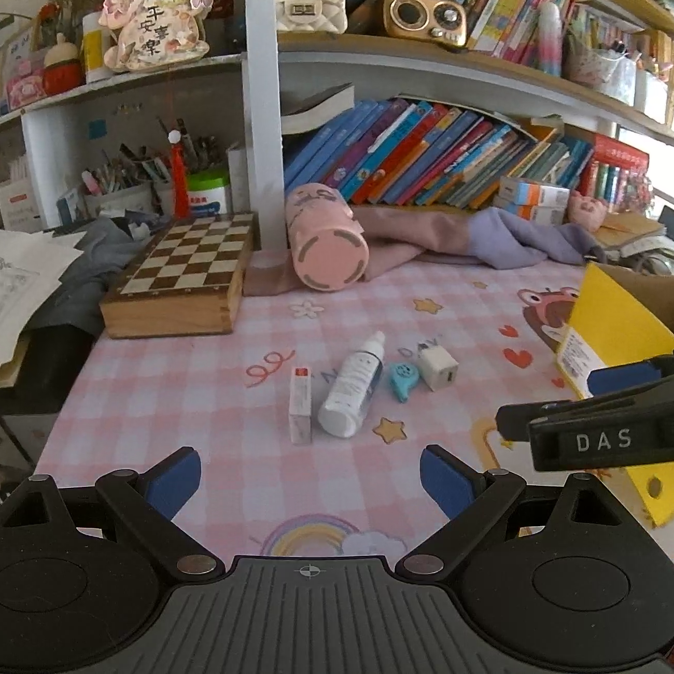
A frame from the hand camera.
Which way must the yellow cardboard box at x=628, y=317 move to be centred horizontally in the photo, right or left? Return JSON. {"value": "left"}
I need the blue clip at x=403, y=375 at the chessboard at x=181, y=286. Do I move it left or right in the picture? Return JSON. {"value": "left"}
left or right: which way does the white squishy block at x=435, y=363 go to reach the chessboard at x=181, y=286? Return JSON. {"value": "left"}
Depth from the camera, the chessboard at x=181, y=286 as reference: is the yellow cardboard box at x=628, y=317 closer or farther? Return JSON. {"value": "closer"}
